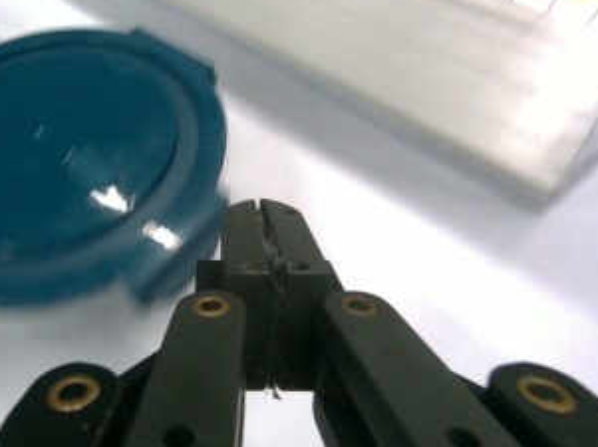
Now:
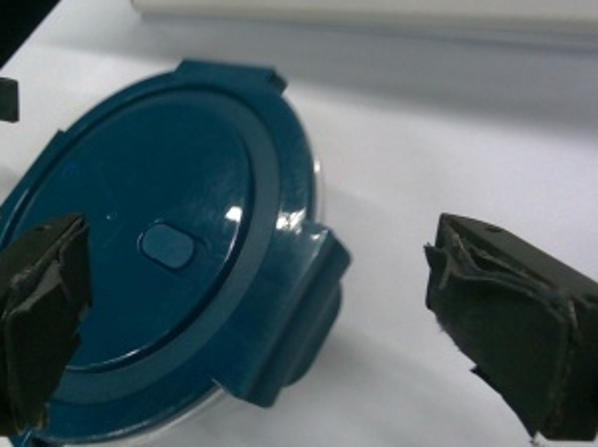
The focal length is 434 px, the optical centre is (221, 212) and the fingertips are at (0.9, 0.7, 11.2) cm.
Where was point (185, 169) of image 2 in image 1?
[120, 119]
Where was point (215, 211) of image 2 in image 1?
[138, 159]
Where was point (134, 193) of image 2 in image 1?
[67, 122]
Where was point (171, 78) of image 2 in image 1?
[123, 40]
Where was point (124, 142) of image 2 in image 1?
[67, 76]
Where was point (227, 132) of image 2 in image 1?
[164, 103]
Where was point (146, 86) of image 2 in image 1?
[98, 37]
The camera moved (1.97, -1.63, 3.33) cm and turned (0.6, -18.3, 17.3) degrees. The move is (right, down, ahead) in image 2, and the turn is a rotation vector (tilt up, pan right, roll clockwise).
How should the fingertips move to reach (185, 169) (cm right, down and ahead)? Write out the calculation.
Same point in image 1: (120, 119)
Lens distortion: small
Without the rotation = (120, 119) rotated by (-0.6, 18.3, -17.3) degrees = (237, 139)
Parallax in x = 237 − 185 = 52 px
Pixels from centre = 237 − 221 = 16 px
Depth = (focal length × move right − pixels from centre × move ahead) ÷ parallax = (434 × 1.97 − 16 × 3.33) ÷ 52 = (854.98 − 53.28) ÷ 52 = 801.7 ÷ 52 = 15.4 cm
Right of the camera = (x − centre x) × depth ÷ focal length = (185 − 221) × 15.4 ÷ 434 = -1.3 cm
Down from the camera = (y − centre y) × depth ÷ focal length = (169 − 212) × 15.4 ÷ 434 = -1.5 cm
Offset = (right, down, depth) − fingertips = (-1.3, -1.5, 15.4) − (0.9, 0.7, 11.2) = (-2.2, -2.2, 4.2) cm
Is that point where the fingertips would close? no
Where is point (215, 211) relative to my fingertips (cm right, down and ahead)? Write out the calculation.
Same point in image 1: (138, 159)
Lens distortion: small
Without the rotation = (138, 159) rotated by (-0.6, 18.3, -17.3) degrees = (265, 170)
Parallax in x = 265 − 215 = 50 px
Pixels from centre = 265 − 221 = 44 px
Depth = (focal length × move right − pixels from centre × move ahead) ÷ parallax = (434 × 1.97 − 44 × 3.33) ÷ 50 = (854.98 − 146.52) ÷ 50 = 708.46 ÷ 50 = 14.2 cm
Right of the camera = (x − centre x) × depth ÷ focal length = (215 − 221) × 14.2 ÷ 434 = -0.2 cm
Down from the camera = (y − centre y) × depth ÷ focal length = (211 − 212) × 14.2 ÷ 434 = 0.0 cm
Offset = (right, down, depth) − fingertips = (-0.2, 0.0, 14.2) − (0.9, 0.7, 11.2) = (-1.1, -0.7, 3.0) cm
Is that point where the fingertips would close? no
